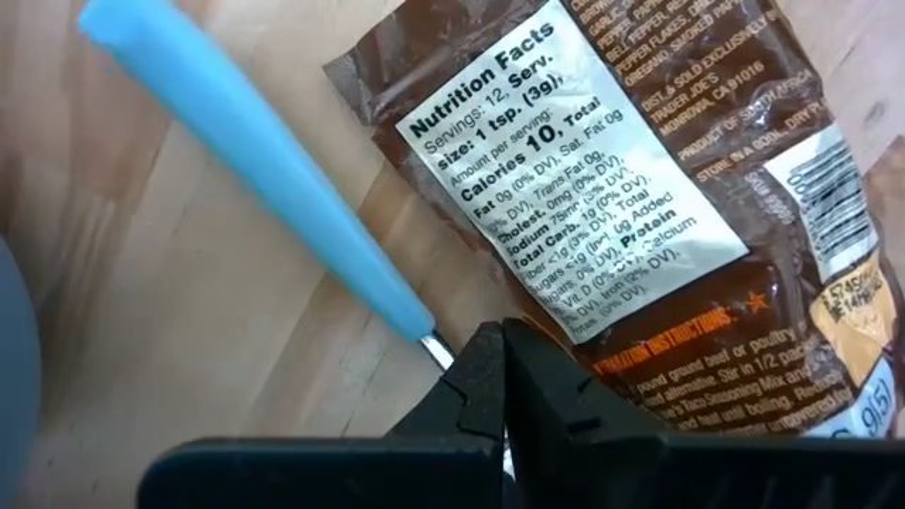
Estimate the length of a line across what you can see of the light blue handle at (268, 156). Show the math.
True size ≈ 1.2 cm
Edges: (246, 180), (291, 134)
Size in the image = √((291 − 246)² + (180 − 134)²) = 64 px
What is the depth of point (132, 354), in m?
0.111
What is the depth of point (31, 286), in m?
0.106
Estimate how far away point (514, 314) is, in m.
0.105
